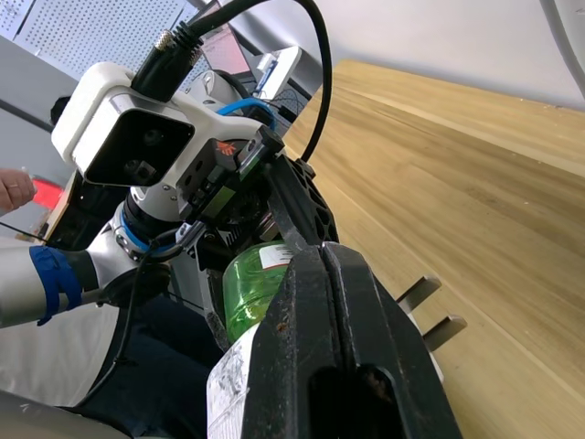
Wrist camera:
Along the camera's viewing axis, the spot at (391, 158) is 49 centimeters out.
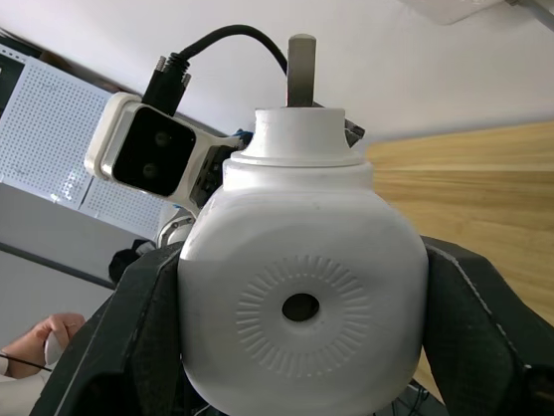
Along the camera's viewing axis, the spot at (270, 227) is 8 centimeters out.
